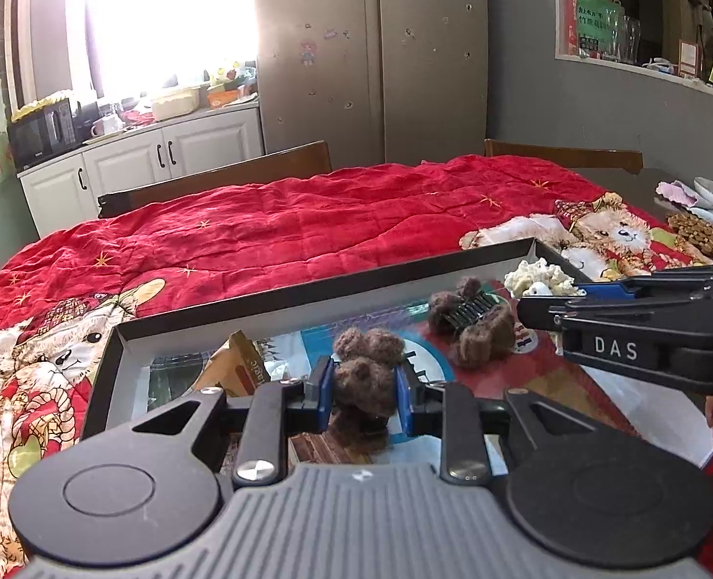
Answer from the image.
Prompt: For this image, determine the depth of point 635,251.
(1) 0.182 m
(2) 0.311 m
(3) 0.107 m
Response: 2

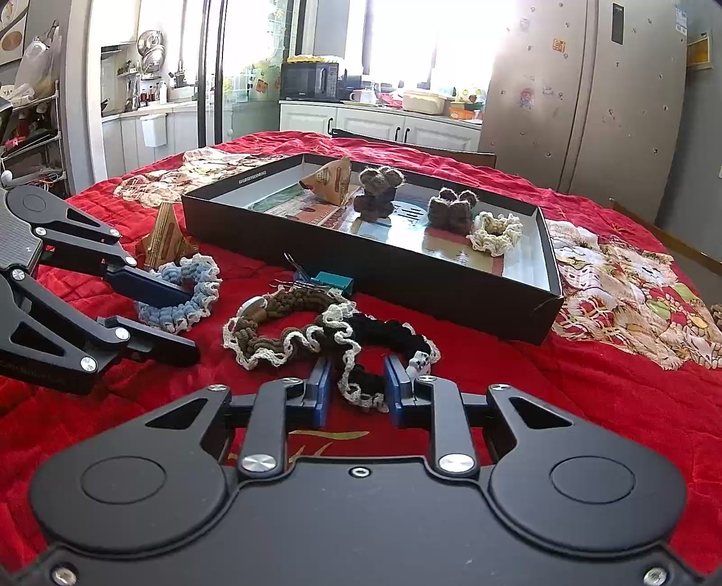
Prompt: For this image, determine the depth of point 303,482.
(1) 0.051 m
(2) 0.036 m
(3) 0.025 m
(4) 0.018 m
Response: 1

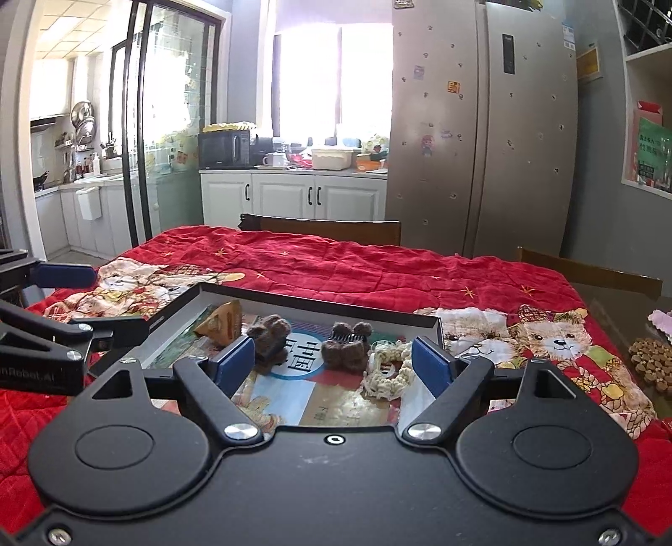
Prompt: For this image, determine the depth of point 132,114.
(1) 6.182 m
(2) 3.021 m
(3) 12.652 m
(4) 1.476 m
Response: 4

